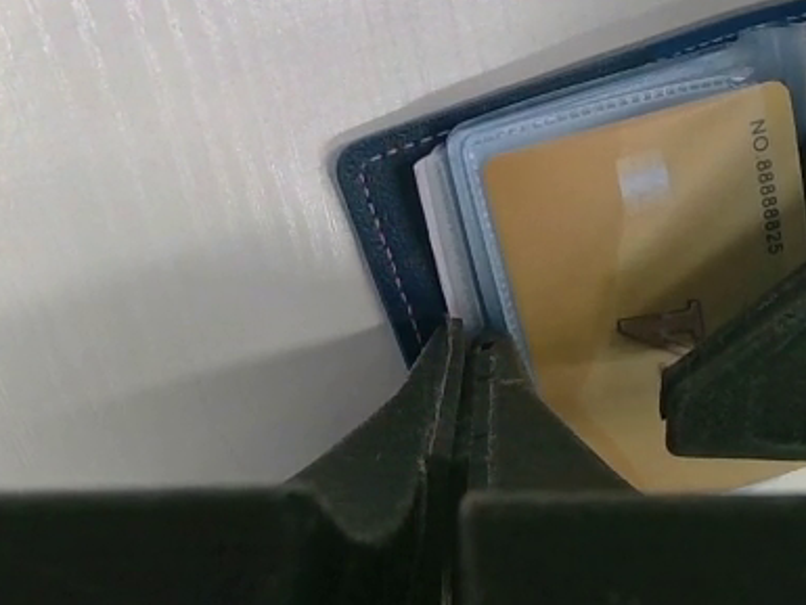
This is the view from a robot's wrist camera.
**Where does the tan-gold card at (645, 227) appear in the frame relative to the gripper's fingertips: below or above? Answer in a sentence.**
In the frame, the tan-gold card at (645, 227) is above the gripper's fingertips.

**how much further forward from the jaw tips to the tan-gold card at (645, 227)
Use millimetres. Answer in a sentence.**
Looking down the gripper's axis, the fingertips are behind the tan-gold card at (645, 227) by 11 mm.

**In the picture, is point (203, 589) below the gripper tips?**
Yes.

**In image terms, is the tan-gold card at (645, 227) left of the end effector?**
no

